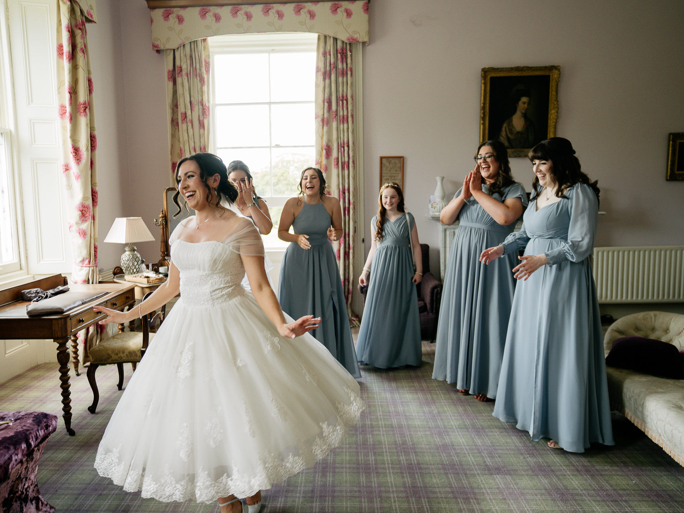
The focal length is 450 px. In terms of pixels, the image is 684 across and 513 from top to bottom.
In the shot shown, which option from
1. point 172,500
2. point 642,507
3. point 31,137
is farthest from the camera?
point 31,137

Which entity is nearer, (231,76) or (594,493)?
(594,493)

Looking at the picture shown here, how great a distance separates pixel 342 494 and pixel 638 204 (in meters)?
4.71

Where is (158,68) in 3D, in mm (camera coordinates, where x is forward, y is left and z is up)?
(4790, 1996, 2039)

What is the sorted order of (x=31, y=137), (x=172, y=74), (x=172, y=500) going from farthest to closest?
(x=172, y=74) → (x=31, y=137) → (x=172, y=500)

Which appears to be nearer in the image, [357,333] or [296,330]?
[296,330]

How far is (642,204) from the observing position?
5.04m

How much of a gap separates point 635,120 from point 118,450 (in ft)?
18.6

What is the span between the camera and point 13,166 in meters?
3.52

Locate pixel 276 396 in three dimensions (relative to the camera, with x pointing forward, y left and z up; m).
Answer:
(1.48, 0.22, -0.47)

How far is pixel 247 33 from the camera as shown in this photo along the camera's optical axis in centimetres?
469

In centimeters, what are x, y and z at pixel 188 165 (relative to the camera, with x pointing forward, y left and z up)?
(167, 58, 34)

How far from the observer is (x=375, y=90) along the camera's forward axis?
16.1ft

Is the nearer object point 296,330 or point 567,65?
point 296,330

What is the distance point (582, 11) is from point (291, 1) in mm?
3060

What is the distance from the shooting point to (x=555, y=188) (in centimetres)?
236

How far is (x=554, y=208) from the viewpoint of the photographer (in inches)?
91.8

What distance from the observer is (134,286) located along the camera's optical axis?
3.45m

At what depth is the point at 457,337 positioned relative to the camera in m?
3.08

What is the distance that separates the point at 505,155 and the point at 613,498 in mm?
1895

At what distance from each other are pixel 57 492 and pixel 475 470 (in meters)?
1.97

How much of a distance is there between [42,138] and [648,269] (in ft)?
19.7

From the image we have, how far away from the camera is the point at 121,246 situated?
4502 mm
